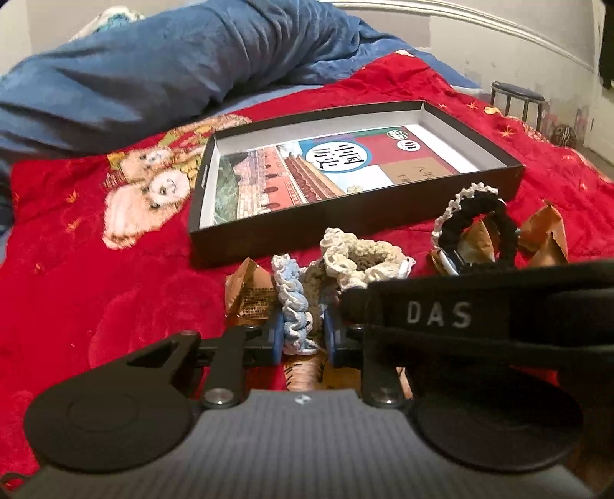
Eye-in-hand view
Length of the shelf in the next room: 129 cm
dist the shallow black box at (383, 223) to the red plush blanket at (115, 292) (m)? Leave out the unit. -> 0.237
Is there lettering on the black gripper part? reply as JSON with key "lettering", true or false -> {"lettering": true}
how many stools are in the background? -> one
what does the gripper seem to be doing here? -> picking up a crocheted loop
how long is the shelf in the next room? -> 129 cm
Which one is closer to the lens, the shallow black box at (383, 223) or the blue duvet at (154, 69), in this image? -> shallow black box
